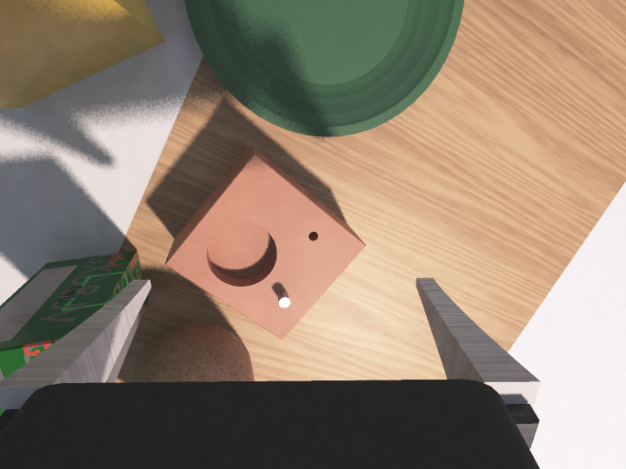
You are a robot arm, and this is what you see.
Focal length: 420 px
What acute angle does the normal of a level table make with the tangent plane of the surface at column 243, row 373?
approximately 2 deg

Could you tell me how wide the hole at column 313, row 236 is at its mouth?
approximately 5 mm

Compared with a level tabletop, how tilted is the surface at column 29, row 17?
approximately 90 deg

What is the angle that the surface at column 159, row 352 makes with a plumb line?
approximately 3 deg

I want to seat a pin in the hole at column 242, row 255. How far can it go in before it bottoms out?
approximately 9 mm

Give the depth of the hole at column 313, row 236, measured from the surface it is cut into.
approximately 5 mm

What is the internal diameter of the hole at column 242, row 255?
approximately 33 mm

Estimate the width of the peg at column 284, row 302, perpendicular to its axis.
approximately 5 mm

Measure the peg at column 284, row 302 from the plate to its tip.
approximately 8 mm

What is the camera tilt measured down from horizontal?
approximately 69 deg

